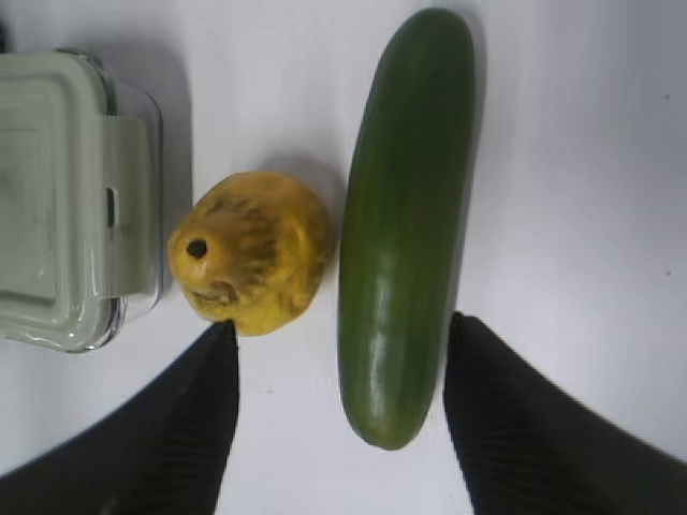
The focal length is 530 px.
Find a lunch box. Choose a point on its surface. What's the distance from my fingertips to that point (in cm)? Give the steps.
Where the fingertips would meet: at (340, 348), depth ~ 12.1 cm
Lunch box: at (64, 193), depth ~ 23.9 cm
Ahead = object depth - fingertip depth = 23.9 - 12.1 = 11.8 cm
Right of the fingertips ~ -12.5 cm
Down from the fingertips ~ -4.5 cm
Straight-line distance = sqrt(ahead**2 + right**2 + down**2) = sqrt(11.8**2 + (-12.5)**2 + (-4.5)**2) = 17.8 cm
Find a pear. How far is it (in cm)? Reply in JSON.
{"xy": [252, 252], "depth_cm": 19.4}
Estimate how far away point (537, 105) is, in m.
0.21
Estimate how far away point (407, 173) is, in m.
0.20
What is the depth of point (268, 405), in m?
0.28
